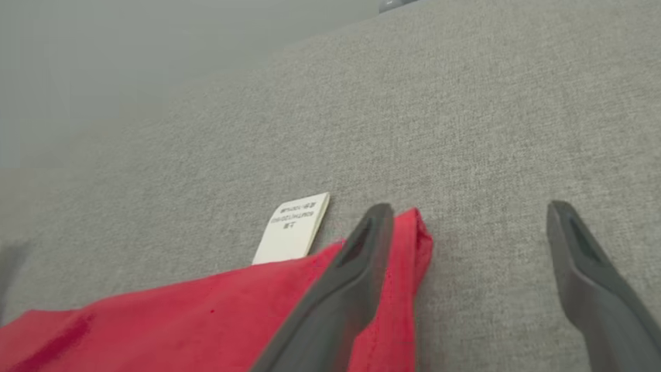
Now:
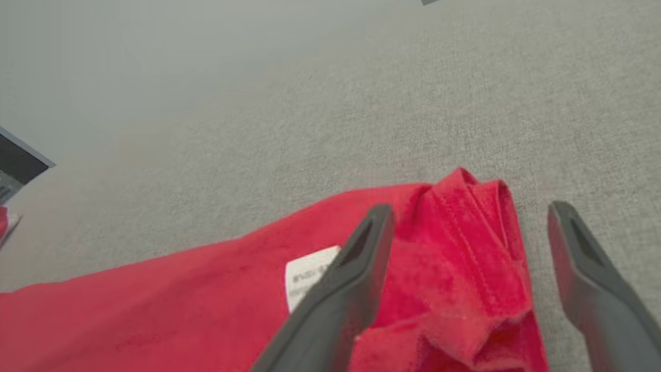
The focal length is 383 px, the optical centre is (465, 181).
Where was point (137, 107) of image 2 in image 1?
[37, 102]
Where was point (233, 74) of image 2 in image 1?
[146, 62]
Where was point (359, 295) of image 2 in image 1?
on the gripper
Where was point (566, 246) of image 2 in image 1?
on the gripper
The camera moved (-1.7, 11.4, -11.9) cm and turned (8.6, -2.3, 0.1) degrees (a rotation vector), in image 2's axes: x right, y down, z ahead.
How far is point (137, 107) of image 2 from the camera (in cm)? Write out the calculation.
In image 1: (37, 102)
Lens distortion: too large to triangulate
Depth by eye ~ 76.5 cm
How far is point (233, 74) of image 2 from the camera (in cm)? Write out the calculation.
In image 1: (146, 62)
Lens distortion: too large to triangulate
Depth by eye ~ 72.6 cm
